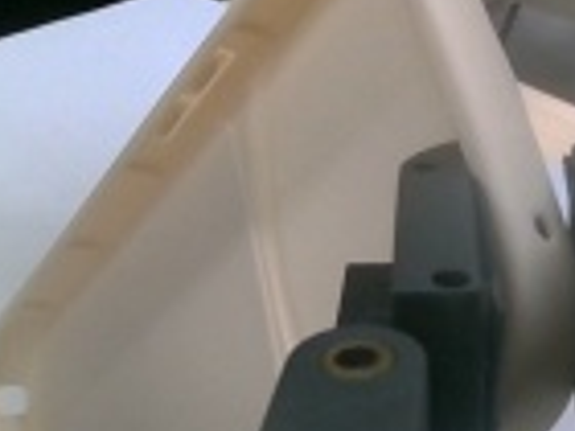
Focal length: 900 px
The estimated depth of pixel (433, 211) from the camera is 9 cm.
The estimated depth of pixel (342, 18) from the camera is 17 cm.
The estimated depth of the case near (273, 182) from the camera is 19 cm.
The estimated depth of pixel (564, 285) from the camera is 9 cm.
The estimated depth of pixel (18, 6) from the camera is 126 cm.
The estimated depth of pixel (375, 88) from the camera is 16 cm.
